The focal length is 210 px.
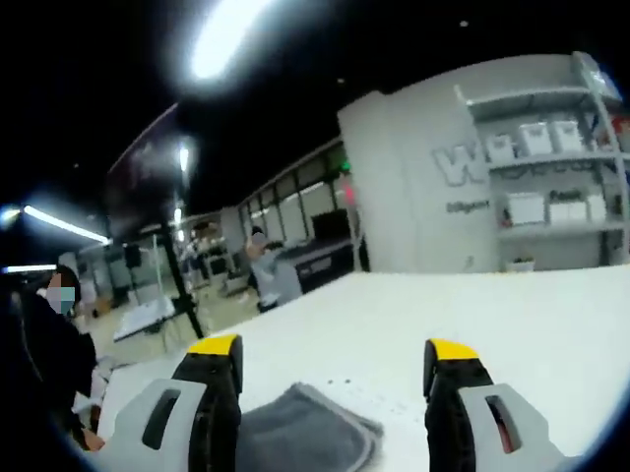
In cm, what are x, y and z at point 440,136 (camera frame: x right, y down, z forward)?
(129.9, -129.2, 194.0)

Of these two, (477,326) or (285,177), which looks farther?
(285,177)

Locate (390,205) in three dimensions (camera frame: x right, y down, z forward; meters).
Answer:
(0.764, -0.520, 2.509)

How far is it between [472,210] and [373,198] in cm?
125.5

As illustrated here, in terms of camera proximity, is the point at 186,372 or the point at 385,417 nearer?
the point at 186,372

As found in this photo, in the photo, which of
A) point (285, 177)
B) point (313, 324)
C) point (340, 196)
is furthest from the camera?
point (285, 177)

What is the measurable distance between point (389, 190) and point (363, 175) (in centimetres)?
40.1

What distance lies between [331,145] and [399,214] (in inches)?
79.60

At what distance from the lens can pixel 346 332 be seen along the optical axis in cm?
51.4

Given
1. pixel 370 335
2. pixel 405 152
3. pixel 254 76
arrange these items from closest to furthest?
1. pixel 370 335
2. pixel 254 76
3. pixel 405 152

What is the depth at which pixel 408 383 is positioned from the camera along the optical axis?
28.1 cm

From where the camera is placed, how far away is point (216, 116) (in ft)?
7.276

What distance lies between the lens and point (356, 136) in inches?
99.41

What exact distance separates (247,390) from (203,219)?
5280mm

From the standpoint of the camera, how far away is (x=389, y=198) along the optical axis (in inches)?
98.25

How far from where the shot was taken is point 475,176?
179.2 centimetres

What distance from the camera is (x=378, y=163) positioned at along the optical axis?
2.466m

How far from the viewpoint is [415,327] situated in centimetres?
45.0

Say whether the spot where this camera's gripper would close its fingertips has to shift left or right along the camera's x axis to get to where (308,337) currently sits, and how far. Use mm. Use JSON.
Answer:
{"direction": "left", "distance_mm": 68}

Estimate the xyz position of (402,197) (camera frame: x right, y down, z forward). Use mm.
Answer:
(892, -605, 2404)

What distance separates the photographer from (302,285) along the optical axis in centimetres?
226.5

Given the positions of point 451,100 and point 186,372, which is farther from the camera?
point 451,100

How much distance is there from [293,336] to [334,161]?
3.665m

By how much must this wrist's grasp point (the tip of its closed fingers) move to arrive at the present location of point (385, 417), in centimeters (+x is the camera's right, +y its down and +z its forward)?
(7.1, 19.7, 9.5)

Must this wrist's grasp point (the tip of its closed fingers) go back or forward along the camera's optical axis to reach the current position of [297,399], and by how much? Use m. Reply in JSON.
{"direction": "forward", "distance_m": 0.136}

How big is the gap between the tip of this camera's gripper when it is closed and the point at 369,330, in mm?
412

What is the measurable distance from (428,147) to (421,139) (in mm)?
143
